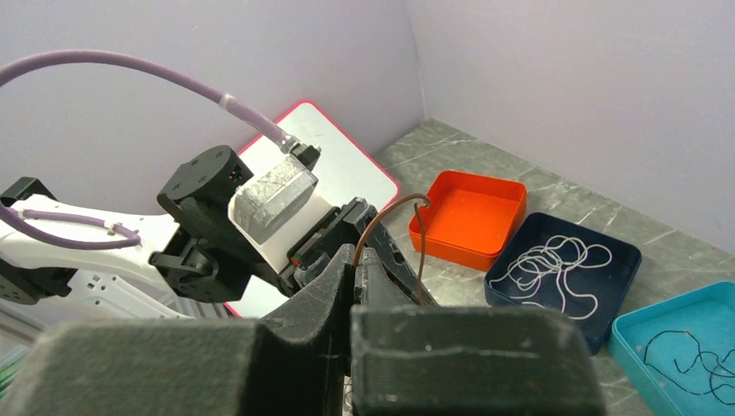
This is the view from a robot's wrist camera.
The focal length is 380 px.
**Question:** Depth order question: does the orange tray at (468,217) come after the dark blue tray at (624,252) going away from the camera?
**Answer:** yes

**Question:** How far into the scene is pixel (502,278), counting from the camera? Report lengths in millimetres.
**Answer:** approx. 661 mm

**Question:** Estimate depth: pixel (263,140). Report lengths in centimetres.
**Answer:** approx. 78.9 cm

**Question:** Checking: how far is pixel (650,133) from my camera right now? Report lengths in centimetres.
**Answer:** approx. 59.1 cm

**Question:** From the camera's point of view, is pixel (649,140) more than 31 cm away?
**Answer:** yes

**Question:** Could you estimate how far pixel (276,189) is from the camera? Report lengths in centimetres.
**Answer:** approx. 20.4 cm

